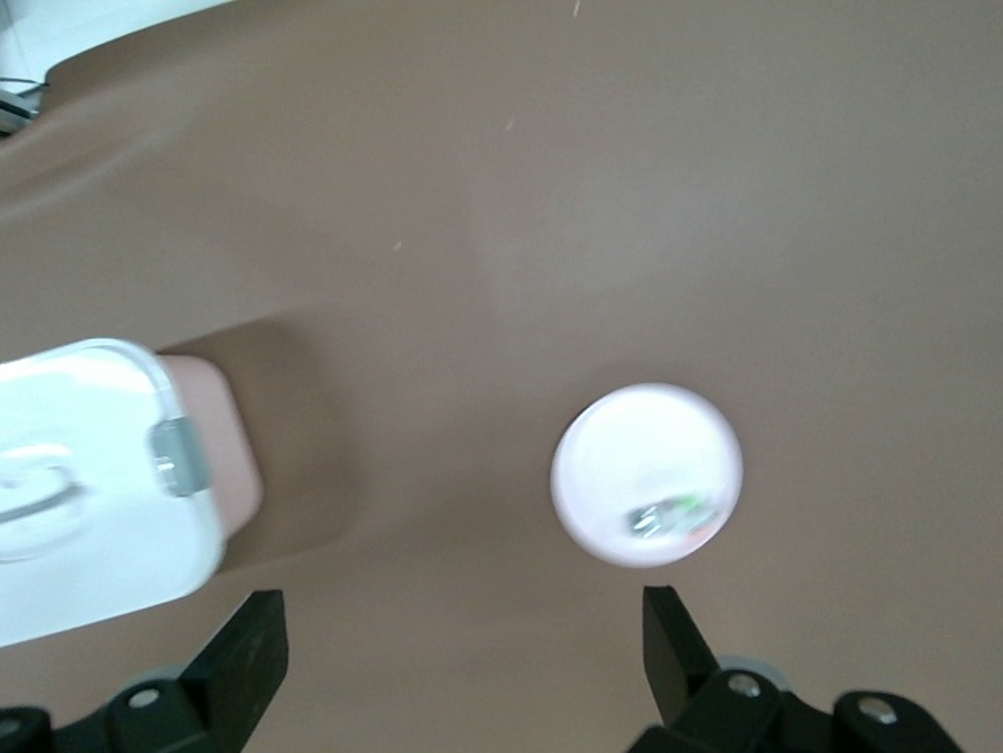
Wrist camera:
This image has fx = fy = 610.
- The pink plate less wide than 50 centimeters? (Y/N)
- Y
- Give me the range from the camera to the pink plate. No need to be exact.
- 62 centimeters
